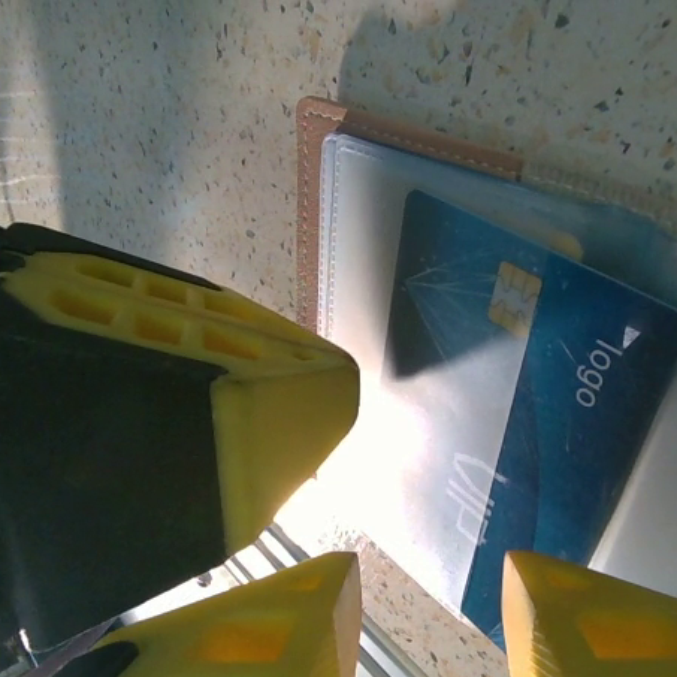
Centering the claw on the blue credit card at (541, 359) means moving it 18mm to the right and 30mm up.
The approach depth from the fingertips to the blue credit card is about 20mm.
